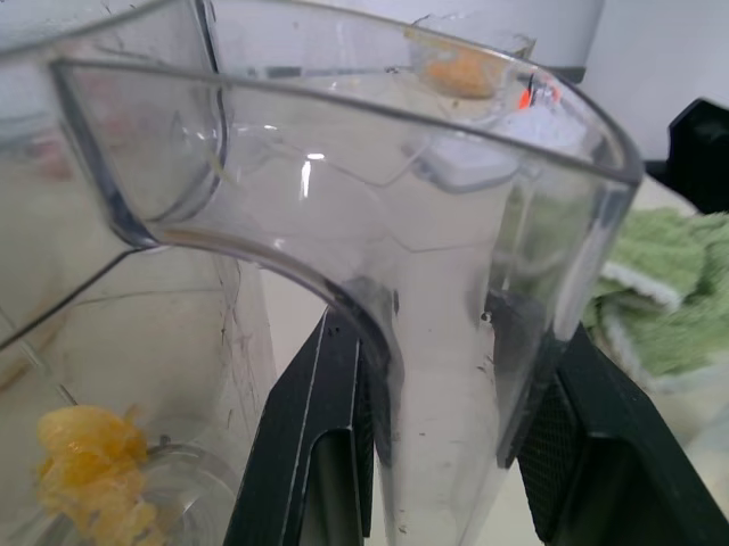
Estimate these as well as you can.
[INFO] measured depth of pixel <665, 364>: 0.247 m
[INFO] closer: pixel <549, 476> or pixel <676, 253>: pixel <549, 476>
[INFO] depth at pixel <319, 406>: 0.062 m
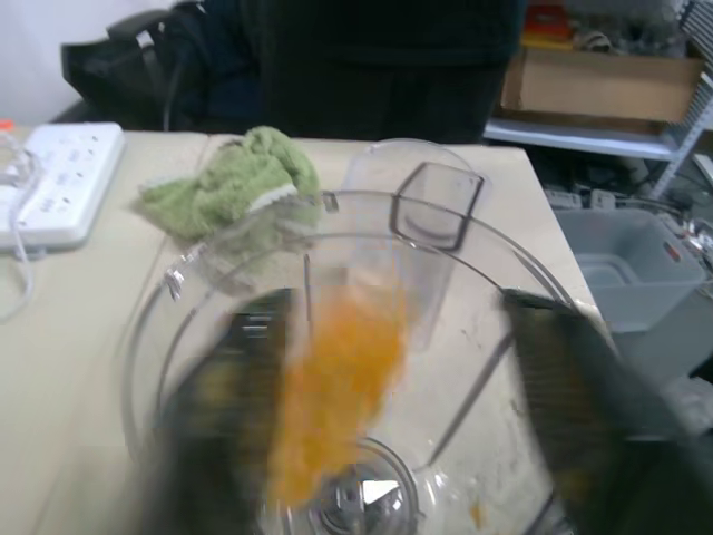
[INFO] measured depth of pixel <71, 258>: 0.368 m
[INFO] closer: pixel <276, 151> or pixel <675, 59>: pixel <276, 151>
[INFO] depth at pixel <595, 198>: 1.197 m
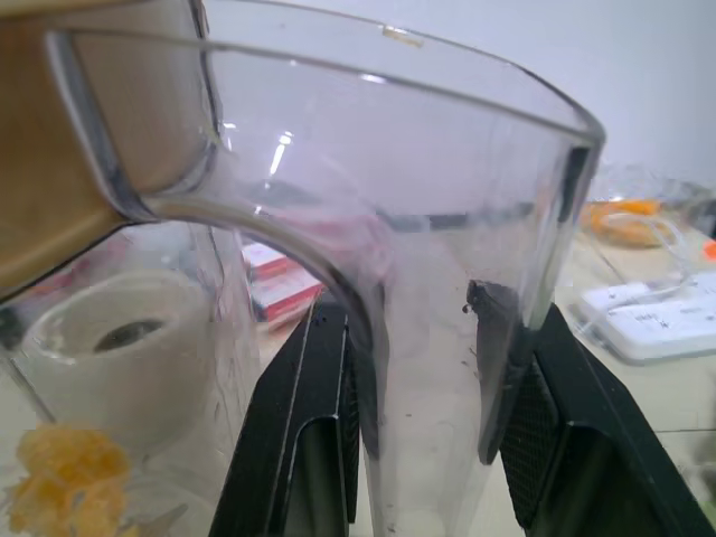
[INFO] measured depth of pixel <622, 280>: 0.444 m
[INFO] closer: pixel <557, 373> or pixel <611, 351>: pixel <557, 373>
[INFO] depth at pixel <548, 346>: 0.069 m
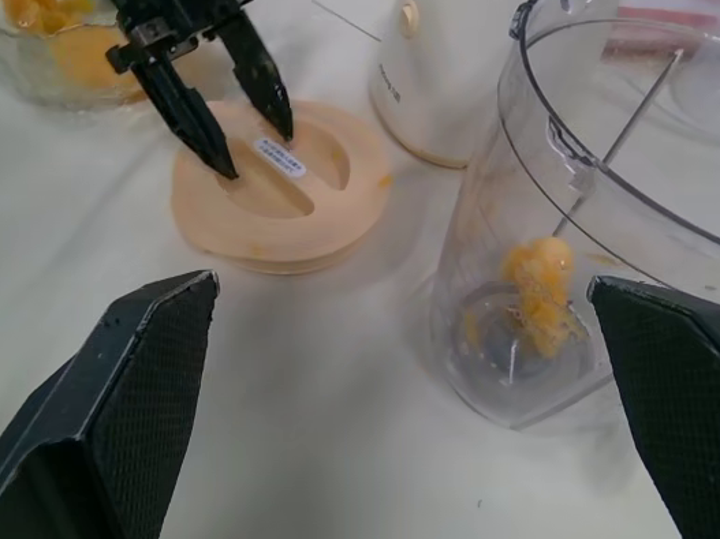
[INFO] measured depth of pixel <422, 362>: 0.288 m
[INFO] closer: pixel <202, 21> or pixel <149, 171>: pixel <202, 21>
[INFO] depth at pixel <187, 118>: 0.296 m
